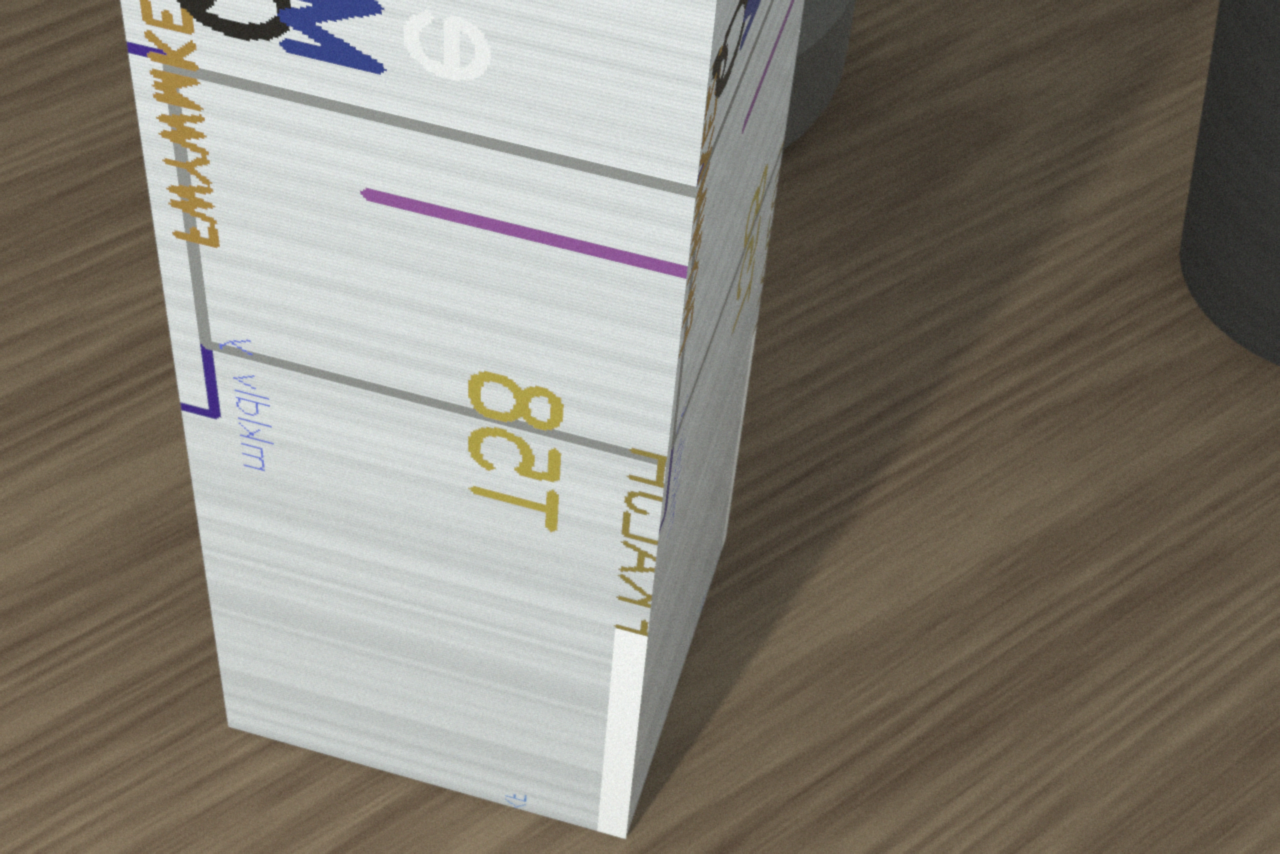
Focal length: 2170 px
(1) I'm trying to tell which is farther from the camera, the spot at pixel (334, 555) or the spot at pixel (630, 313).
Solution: the spot at pixel (334, 555)
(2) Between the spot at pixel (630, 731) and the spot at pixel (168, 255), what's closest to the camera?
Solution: the spot at pixel (168, 255)
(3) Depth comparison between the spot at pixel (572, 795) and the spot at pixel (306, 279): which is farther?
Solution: the spot at pixel (572, 795)
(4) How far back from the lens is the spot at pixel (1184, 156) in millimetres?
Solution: about 509 millimetres
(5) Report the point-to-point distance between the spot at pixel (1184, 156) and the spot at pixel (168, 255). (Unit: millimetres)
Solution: about 287 millimetres
